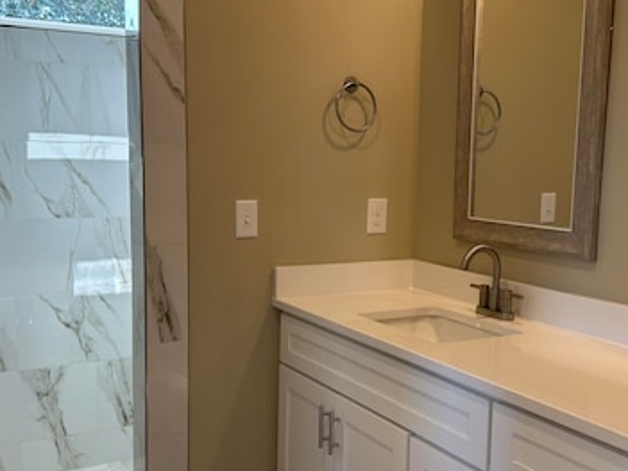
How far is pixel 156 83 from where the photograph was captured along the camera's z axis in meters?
2.25

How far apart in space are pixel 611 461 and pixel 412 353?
1.94 ft

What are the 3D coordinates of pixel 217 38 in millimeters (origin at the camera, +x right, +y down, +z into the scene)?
(-275, -564, 2328)

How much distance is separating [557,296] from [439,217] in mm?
573

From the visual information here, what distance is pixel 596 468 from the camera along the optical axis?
137 cm

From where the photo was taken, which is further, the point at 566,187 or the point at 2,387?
the point at 2,387

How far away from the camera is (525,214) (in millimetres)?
2226

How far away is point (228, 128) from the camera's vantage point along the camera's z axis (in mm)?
2365

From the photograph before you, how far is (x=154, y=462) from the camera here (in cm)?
237

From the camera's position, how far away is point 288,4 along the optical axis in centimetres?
242

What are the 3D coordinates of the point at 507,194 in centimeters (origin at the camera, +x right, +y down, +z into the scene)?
(56, -12, 229)

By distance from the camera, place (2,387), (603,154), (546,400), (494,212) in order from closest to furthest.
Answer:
(546,400) → (603,154) → (494,212) → (2,387)

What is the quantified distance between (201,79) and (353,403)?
3.32 ft

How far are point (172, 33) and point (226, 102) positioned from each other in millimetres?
242

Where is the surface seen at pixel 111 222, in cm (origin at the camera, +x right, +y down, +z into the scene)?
(-84, -5, 338)

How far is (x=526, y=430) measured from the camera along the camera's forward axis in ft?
5.03

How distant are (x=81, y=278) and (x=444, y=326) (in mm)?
1671

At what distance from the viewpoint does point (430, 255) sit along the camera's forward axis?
8.62 ft

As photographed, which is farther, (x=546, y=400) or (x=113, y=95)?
(x=113, y=95)

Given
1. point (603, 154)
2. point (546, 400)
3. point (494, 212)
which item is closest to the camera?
point (546, 400)

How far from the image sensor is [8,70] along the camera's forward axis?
3142 millimetres

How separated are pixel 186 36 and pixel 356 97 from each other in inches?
22.6

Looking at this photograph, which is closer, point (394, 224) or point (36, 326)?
point (394, 224)
